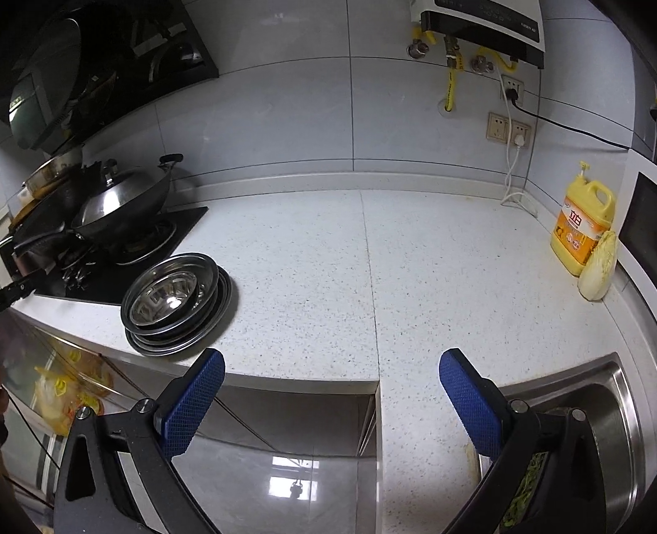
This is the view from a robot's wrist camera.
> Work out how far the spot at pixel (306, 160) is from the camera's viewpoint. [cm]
65.2
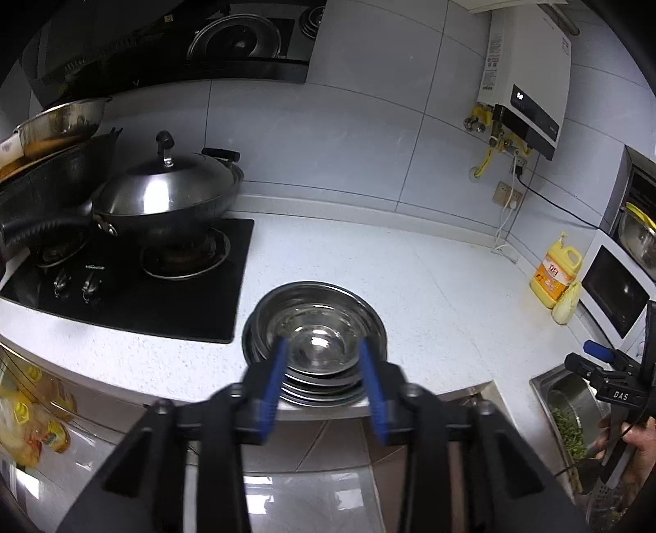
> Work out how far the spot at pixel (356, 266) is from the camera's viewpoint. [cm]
54.6
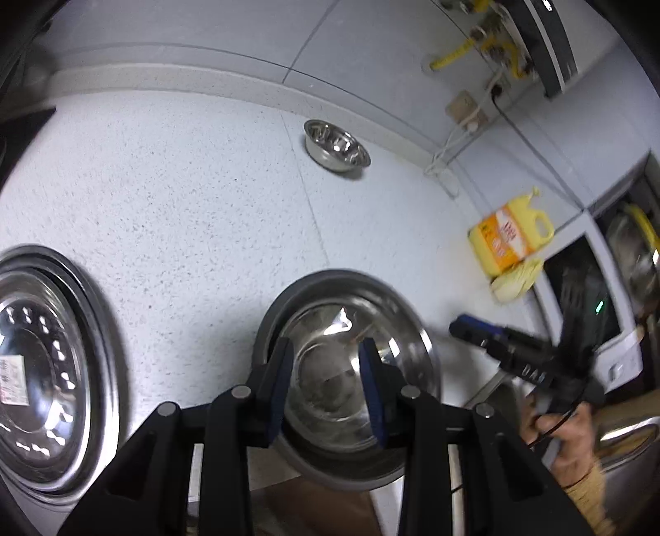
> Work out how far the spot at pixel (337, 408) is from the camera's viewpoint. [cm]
19.7
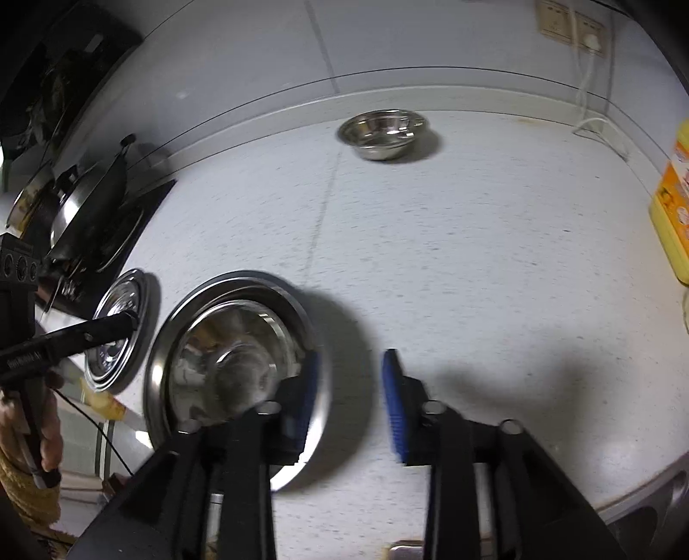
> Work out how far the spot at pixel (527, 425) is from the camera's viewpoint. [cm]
13.4
